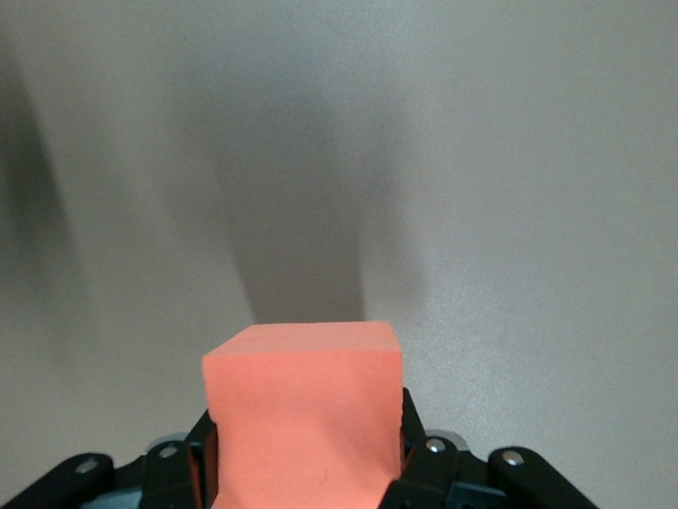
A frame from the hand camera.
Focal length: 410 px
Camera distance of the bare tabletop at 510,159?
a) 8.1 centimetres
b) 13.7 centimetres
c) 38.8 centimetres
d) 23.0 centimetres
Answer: d
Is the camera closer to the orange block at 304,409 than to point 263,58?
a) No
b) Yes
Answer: b
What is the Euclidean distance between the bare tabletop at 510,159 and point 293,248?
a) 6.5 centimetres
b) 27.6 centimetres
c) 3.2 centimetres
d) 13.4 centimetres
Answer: d
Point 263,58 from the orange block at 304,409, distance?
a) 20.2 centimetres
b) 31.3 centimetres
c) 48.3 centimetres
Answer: a
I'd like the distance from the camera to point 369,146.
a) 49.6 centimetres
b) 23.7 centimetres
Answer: b
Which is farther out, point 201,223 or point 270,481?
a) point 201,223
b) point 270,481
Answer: a
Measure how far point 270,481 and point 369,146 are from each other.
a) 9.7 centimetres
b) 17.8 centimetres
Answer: b
